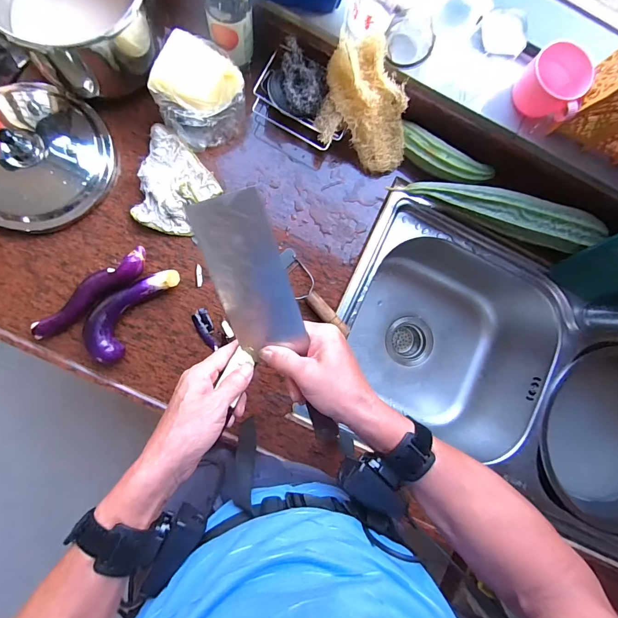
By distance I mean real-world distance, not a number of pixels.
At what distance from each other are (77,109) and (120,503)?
56.0 cm

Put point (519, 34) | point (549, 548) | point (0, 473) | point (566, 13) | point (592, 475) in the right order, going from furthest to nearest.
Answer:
point (0, 473)
point (592, 475)
point (566, 13)
point (519, 34)
point (549, 548)

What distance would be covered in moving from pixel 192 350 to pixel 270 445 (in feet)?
0.625

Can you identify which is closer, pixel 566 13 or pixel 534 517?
pixel 534 517

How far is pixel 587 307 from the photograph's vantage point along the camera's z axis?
636 mm

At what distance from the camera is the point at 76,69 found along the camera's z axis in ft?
1.583

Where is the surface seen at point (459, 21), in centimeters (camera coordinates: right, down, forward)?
(21.2, -40.8, 49.1)

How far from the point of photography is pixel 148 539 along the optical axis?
0.321 metres

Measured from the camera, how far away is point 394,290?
2.603 feet

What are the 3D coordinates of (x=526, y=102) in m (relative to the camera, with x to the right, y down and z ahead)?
(0.321, -0.307, 0.523)

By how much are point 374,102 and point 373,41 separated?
77 mm

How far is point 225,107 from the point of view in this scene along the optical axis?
50.3 cm

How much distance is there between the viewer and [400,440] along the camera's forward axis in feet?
1.130

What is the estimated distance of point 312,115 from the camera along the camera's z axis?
54.6 cm

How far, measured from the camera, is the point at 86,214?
532 mm

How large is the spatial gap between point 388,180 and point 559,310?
38.8 centimetres

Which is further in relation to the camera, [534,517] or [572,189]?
[572,189]

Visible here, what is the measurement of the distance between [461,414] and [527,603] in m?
0.489

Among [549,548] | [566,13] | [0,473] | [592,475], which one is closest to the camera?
[549,548]

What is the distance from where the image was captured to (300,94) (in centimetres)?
51.3

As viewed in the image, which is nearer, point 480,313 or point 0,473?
point 480,313

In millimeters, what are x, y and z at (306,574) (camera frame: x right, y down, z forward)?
(-3, 205, 287)

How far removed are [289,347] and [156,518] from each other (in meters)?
0.200
